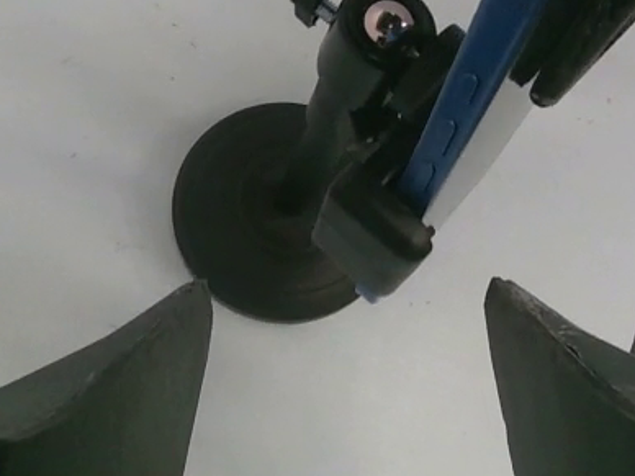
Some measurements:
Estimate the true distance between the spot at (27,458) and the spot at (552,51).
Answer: approximately 11.2 centimeters
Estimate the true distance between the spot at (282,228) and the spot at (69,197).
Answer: approximately 10.7 centimeters
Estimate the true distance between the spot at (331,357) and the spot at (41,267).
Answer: approximately 14.5 centimeters
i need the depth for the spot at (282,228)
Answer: approximately 31.5 centimeters
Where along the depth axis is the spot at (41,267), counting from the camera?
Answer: approximately 31.4 centimeters
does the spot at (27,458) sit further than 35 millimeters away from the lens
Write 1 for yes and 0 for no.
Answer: 1
